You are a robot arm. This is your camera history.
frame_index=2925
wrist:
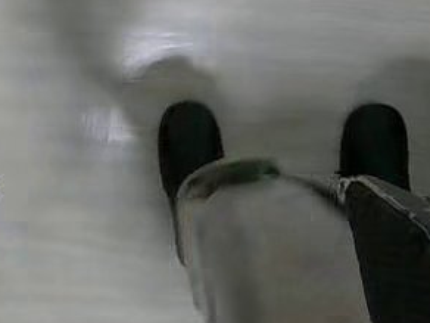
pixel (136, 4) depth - 0.640 m
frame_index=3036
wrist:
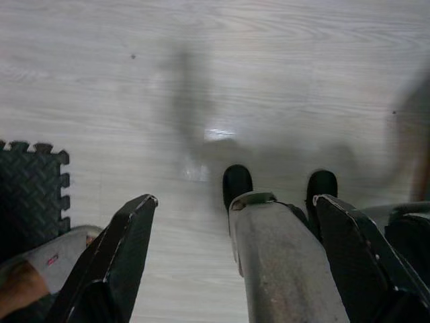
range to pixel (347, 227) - 0.086 m
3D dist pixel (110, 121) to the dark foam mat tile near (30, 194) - 0.260 m
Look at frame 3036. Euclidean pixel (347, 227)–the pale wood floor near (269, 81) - 0.587 m
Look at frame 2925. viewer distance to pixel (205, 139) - 0.647 m
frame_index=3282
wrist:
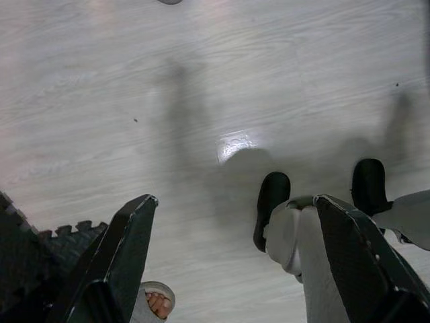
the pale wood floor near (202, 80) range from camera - 0.651 m
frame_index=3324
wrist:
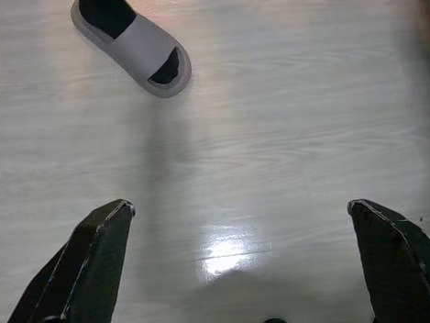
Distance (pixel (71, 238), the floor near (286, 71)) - 0.719 m
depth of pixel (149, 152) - 0.716 m
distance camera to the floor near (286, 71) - 0.753 m
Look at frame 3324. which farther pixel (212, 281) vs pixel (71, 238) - pixel (212, 281)
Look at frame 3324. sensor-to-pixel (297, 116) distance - 0.737 m
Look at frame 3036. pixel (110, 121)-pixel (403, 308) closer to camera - pixel (403, 308)
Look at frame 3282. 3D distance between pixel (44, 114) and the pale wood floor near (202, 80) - 0.398 m
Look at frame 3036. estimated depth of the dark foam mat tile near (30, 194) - 0.646 m
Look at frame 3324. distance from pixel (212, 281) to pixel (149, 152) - 0.269 m
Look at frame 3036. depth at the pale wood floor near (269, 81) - 0.632 m
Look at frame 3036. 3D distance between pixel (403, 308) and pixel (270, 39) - 0.637 m
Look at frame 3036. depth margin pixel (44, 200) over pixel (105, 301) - 0.582 m
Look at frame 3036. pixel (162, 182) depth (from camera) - 0.665 m
